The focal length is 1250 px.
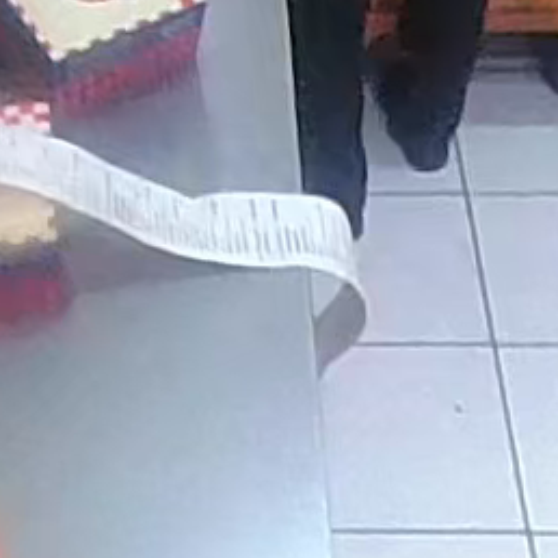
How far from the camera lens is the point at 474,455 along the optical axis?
1.593 meters

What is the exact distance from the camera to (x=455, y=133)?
1883 mm

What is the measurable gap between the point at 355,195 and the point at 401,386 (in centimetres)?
31.0

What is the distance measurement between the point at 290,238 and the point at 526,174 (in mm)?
1274

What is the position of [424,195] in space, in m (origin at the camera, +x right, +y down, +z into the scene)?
(0.211, -0.120, 1.854)

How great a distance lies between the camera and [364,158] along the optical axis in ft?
5.975

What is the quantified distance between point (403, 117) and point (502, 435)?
0.498 meters

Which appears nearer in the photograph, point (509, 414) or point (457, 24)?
point (509, 414)

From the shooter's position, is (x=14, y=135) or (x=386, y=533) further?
(x=386, y=533)

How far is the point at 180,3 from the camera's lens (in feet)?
2.422

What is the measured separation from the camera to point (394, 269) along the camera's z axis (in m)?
1.766

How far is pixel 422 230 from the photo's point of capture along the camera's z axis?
1817 millimetres

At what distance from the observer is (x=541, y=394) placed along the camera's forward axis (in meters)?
1.684

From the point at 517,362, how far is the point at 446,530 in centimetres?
30.6

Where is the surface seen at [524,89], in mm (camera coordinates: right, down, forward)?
(363, -280, 1912)

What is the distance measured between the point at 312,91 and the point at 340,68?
5.4 centimetres

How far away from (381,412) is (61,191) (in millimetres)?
1042

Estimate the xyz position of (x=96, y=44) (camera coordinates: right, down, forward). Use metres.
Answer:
(-0.104, -0.133, 0.711)

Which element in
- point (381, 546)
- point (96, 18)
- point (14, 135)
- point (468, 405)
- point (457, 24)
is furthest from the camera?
point (457, 24)

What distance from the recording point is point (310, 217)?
69.6 cm

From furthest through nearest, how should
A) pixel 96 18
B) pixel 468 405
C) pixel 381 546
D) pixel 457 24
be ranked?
pixel 457 24, pixel 468 405, pixel 381 546, pixel 96 18

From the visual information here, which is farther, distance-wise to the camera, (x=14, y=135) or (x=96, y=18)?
(x=96, y=18)

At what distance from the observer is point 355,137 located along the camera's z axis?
1817 millimetres
